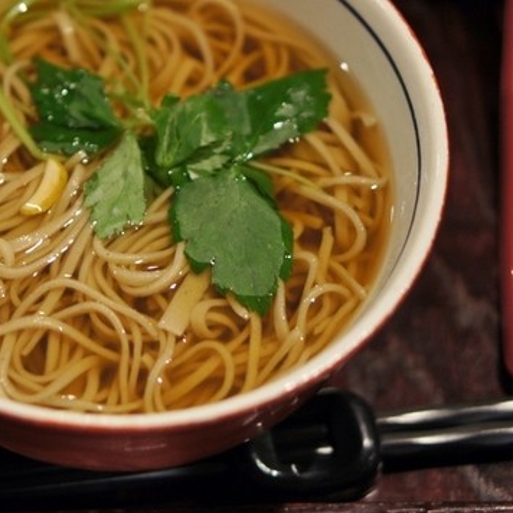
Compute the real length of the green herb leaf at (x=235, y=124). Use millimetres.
Approx. 45 mm
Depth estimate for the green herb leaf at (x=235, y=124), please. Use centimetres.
Approx. 37.1 cm
